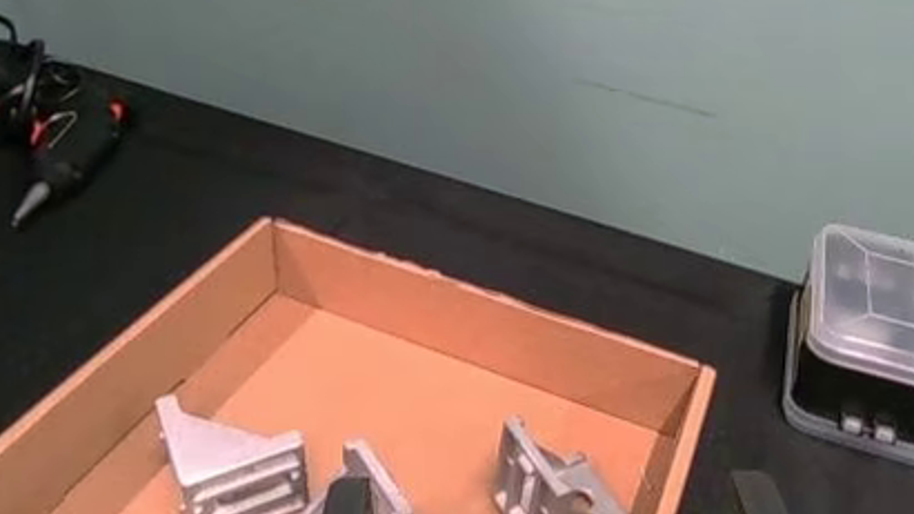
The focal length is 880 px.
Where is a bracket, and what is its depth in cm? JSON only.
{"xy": [241, 477], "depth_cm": 27.6}
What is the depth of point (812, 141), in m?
0.689
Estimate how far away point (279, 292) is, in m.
0.402
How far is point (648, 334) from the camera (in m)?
0.405
